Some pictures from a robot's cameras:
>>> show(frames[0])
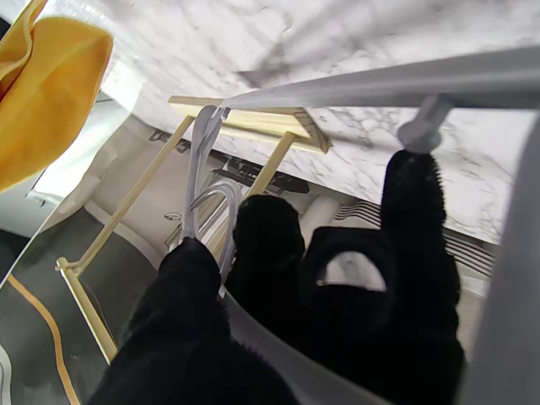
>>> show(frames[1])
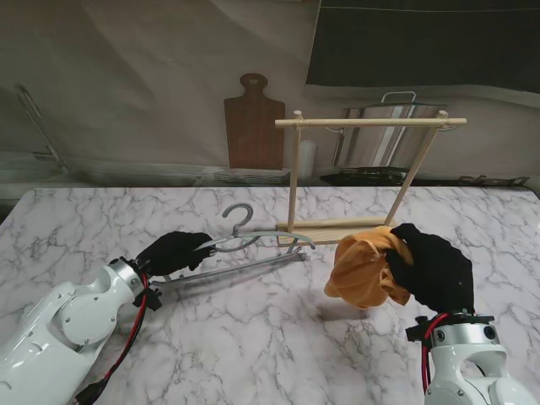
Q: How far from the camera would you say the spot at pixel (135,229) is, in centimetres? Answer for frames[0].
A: Approx. 84 cm.
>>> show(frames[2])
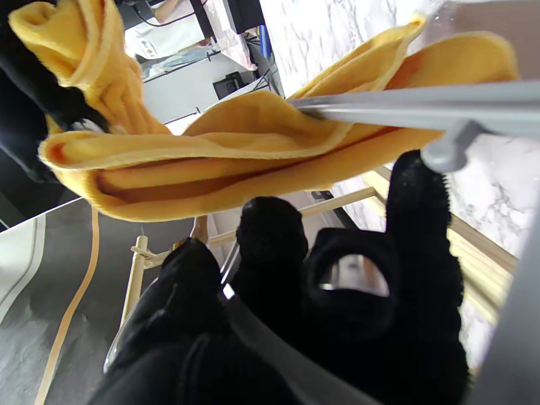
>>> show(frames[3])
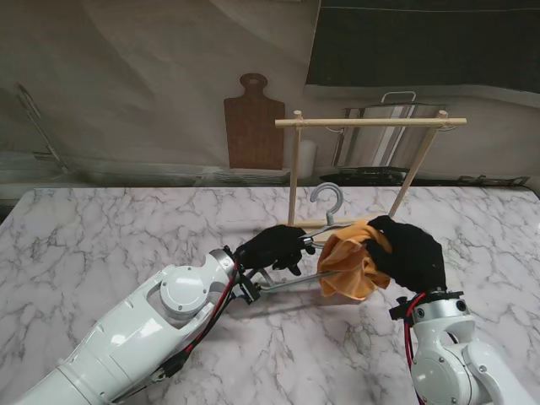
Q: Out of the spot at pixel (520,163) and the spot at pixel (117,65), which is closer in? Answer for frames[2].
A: The spot at pixel (117,65).
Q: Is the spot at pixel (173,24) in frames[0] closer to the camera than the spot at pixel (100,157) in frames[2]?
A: Nope.
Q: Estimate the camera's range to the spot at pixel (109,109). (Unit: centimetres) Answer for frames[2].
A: Approx. 18 cm.
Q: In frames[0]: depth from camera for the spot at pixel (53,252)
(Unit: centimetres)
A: Approx. 90 cm.
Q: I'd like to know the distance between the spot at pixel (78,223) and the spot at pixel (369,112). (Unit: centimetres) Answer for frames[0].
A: Approx. 92 cm.
